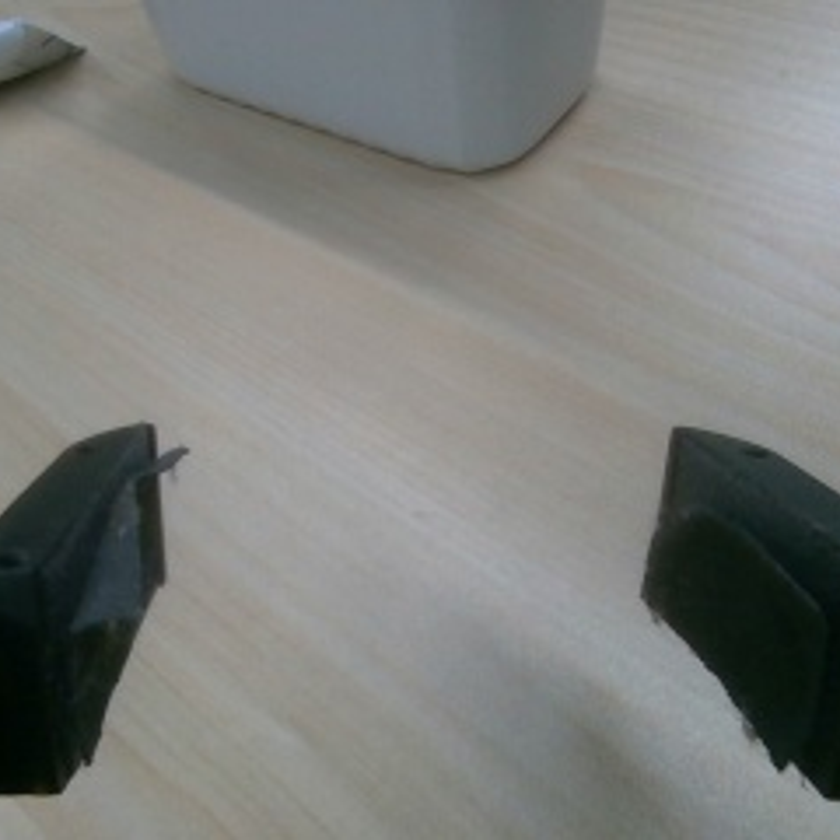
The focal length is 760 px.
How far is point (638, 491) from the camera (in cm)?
15.5
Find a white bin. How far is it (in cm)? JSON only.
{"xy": [439, 78], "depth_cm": 19.3}
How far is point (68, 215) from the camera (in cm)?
23.9
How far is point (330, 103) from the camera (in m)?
0.225
